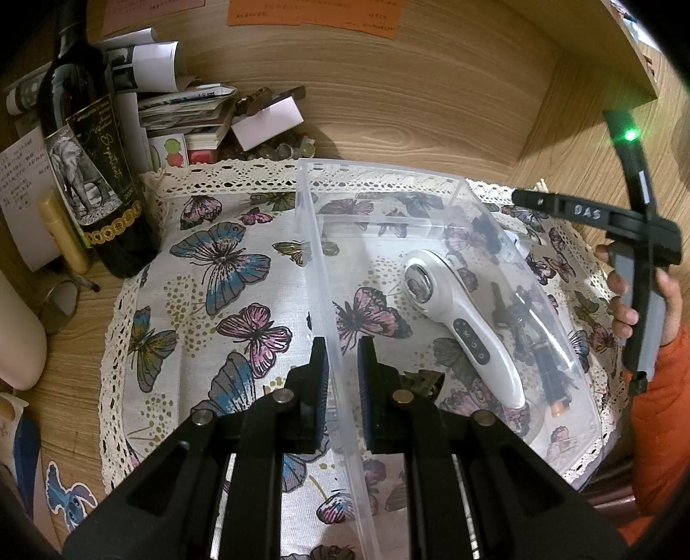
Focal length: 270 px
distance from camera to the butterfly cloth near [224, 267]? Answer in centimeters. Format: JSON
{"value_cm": 20.2}
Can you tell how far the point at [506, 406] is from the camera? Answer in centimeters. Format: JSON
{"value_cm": 15.3}
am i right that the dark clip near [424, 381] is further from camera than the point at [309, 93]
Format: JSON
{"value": false}
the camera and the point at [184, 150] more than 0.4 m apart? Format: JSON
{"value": false}
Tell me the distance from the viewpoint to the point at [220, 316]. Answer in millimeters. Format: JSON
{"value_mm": 176}
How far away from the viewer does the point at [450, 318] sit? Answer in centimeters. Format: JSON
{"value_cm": 18.6}
